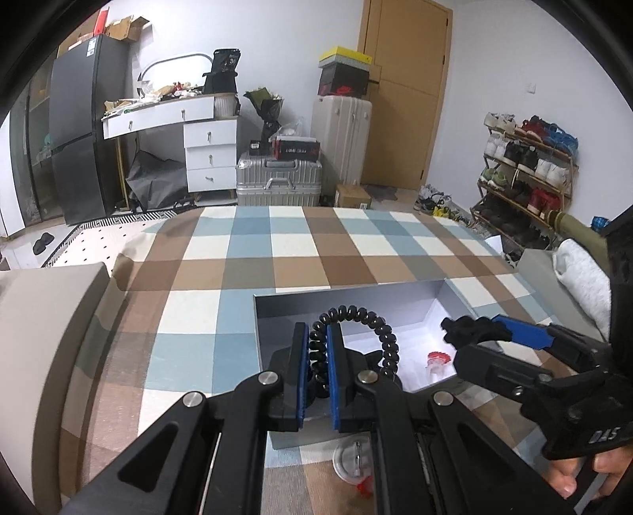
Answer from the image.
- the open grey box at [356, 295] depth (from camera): 7.9 in
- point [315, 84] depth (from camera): 58.0 in
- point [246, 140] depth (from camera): 64.3 in
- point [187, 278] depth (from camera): 10.7 in
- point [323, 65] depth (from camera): 50.4 in
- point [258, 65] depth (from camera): 50.8 in
